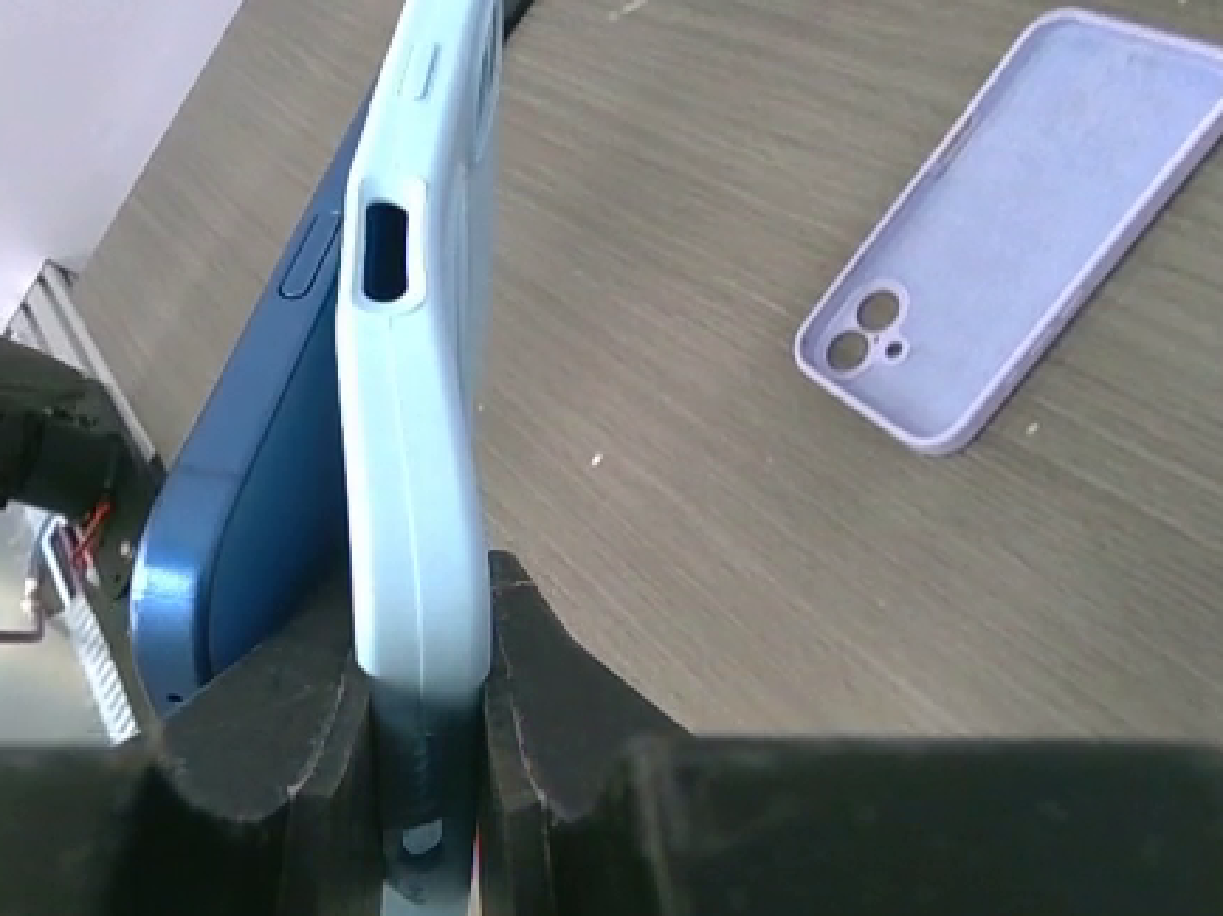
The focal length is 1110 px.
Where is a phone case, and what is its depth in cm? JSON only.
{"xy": [1097, 114], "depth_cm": 36.3}
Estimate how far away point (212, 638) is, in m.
0.099
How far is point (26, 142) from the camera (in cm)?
91.9
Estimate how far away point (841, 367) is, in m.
0.400
